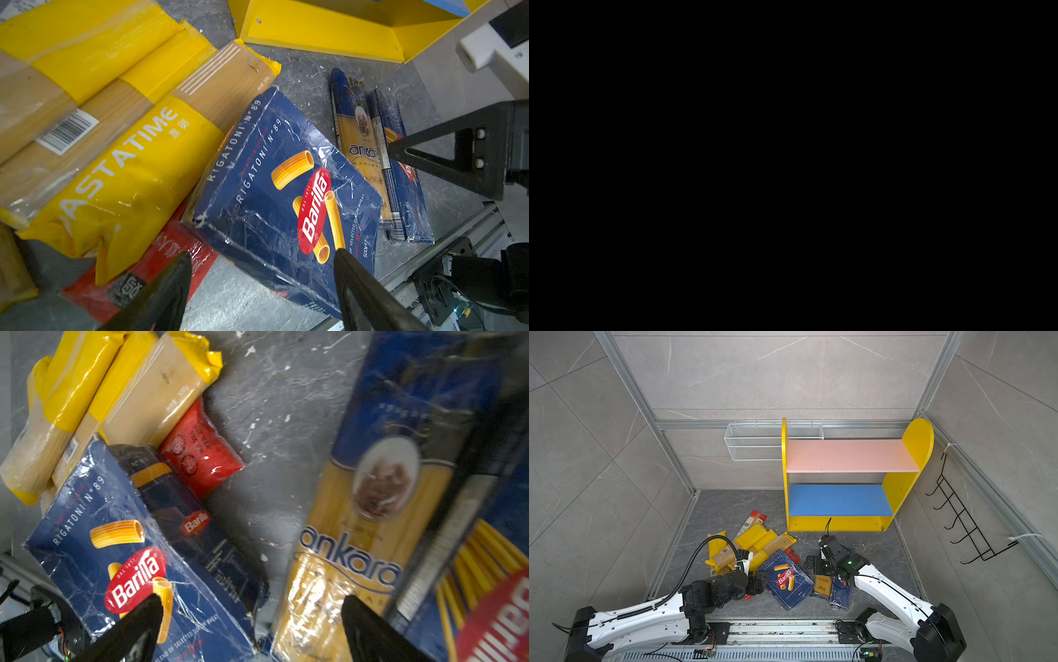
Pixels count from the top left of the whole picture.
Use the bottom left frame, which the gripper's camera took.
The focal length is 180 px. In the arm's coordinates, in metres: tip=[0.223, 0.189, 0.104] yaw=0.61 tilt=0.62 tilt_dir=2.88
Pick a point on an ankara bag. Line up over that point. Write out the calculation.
Ankara bag: at (357, 532)
Where the gripper would land: (292, 549)
Offset right in the image: about 0.054 m
Offset up in the image: about 0.025 m
Image right, in the arm's axes = (cos(yaw), sin(yaw)) = (cos(0.61), sin(0.61)) = (0.820, 0.573)
Image up, in the arm's axes = (-sin(yaw), cos(yaw)) = (-0.573, 0.820)
Move = offset right * image right + offset up * image up = 0.054 * (0.820, 0.573) + 0.025 * (-0.573, 0.820) = (0.030, 0.051) m
Goal = tip + move = (0.223, 0.189) + (0.030, 0.051) = (0.253, 0.240) m
Length of the move = sqrt(0.030^2 + 0.051^2) = 0.059 m
Lined up already (within 0.02 m)? 0.059 >= 0.02, so no
